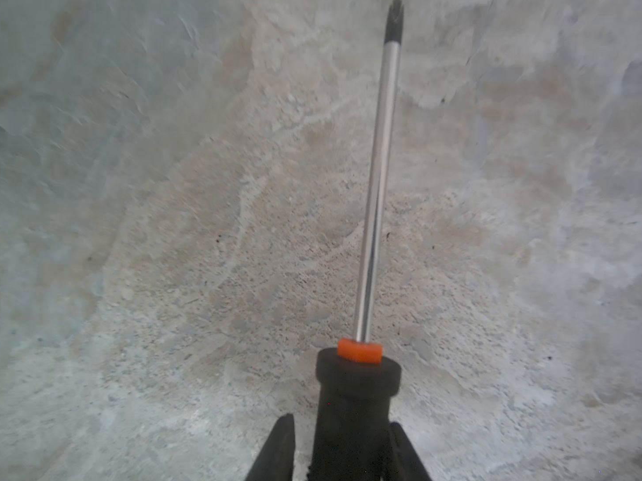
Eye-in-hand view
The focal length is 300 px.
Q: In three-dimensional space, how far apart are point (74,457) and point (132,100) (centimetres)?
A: Roughly 14.3cm
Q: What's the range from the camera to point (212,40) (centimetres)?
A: Roughly 13.4cm
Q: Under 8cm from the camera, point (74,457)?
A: Nope
